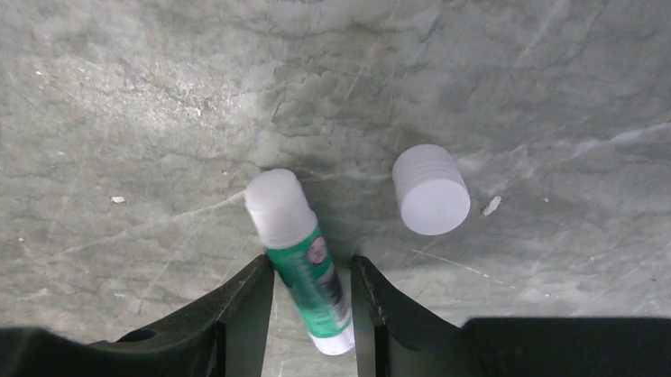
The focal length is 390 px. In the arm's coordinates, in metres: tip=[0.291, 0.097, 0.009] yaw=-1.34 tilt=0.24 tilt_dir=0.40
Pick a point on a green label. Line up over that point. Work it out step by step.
Green label: at (302, 262)
Spot straight below the gripper: (312, 263)
Offset right in the image ≈ -0.001 m
Offset up in the image ≈ 0.016 m
Image right, in the arm's axes = (cos(yaw), sin(yaw)) = (cos(-1.34), sin(-1.34)) = (0.229, -0.973)
Image up, in the arm's axes = (-sin(yaw), cos(yaw)) = (0.973, 0.229)
Move = offset right × image right + offset up × image up = -0.001 × (0.229, -0.973) + 0.016 × (0.973, 0.229) = (0.015, 0.005) m
Goal = tip + move = (0.291, 0.097) + (0.015, 0.005) = (0.306, 0.102) m
Distance to move = √(0.015² + 0.005²) = 0.016 m
Already lined up (within 0.02 m)? 0.016 < 0.02, so yes
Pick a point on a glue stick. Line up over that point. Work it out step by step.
Glue stick: at (284, 216)
Spot straight below the gripper: (312, 263)
Offset right in the image ≈ -0.007 m
Offset up in the image ≈ 0.031 m
Image right, in the arm's axes = (cos(yaw), sin(yaw)) = (cos(-1.34), sin(-1.34)) = (0.229, -0.973)
Image up, in the arm's axes = (-sin(yaw), cos(yaw)) = (0.973, 0.229)
Move = offset right × image right + offset up × image up = -0.007 × (0.229, -0.973) + 0.031 × (0.973, 0.229) = (0.029, 0.014) m
Goal = tip + move = (0.291, 0.097) + (0.029, 0.014) = (0.320, 0.111) m
Distance to move = √(0.029² + 0.014²) = 0.032 m
Already lined up (within 0.02 m)? 0.032 ≥ 0.02, so no
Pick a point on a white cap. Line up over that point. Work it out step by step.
White cap: at (430, 187)
Spot straight below the gripper: (312, 263)
Offset right in the image ≈ 0.035 m
Offset up in the image ≈ 0.047 m
Image right, in the arm's axes = (cos(yaw), sin(yaw)) = (cos(-1.34), sin(-1.34)) = (0.229, -0.973)
Image up, in the arm's axes = (-sin(yaw), cos(yaw)) = (0.973, 0.229)
Move = offset right × image right + offset up × image up = 0.035 × (0.229, -0.973) + 0.047 × (0.973, 0.229) = (0.054, -0.023) m
Goal = tip + move = (0.291, 0.097) + (0.054, -0.023) = (0.345, 0.074) m
Distance to move = √(0.054² + (-0.023)²) = 0.059 m
Already lined up (within 0.02 m)? 0.059 ≥ 0.02, so no
